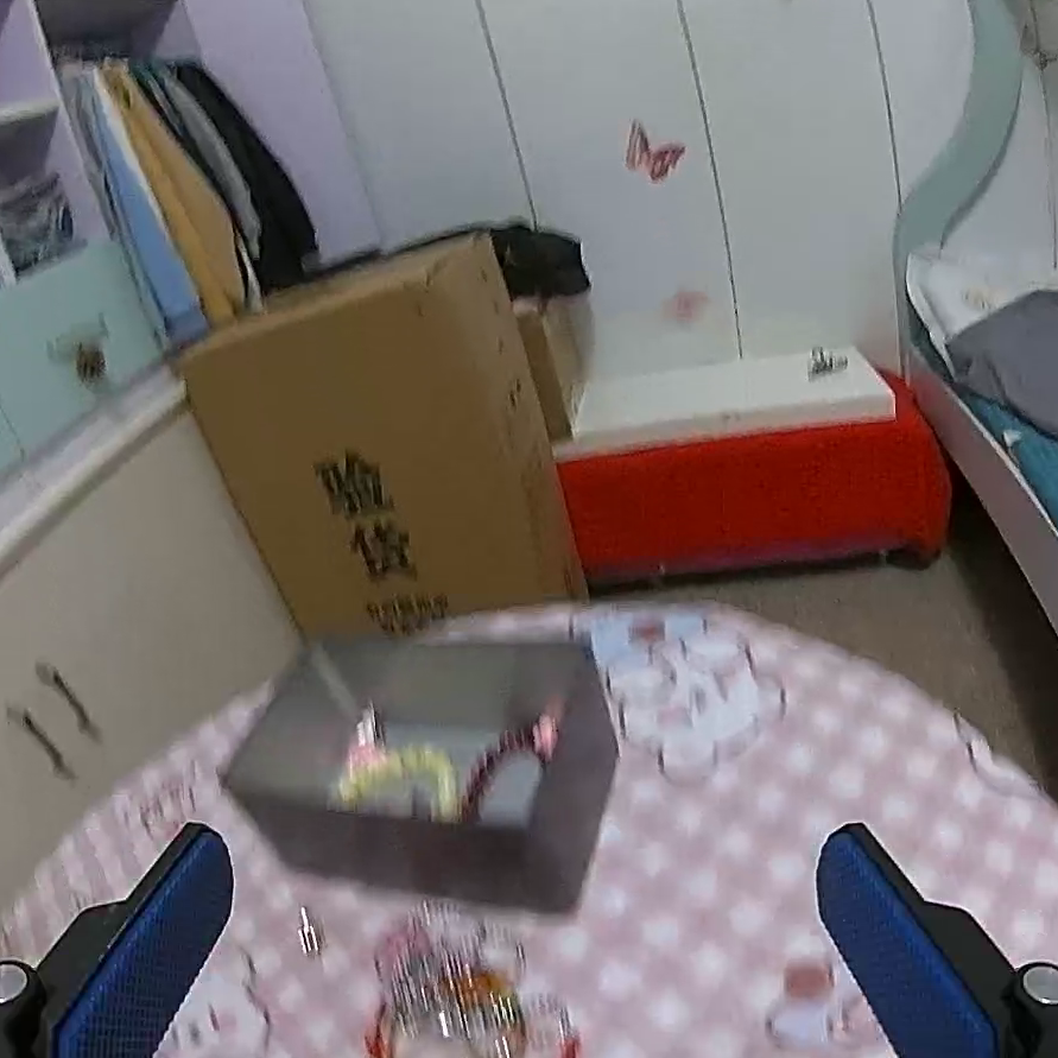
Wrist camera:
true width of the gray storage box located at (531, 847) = 10.8 cm
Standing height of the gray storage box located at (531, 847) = 6.7 cm
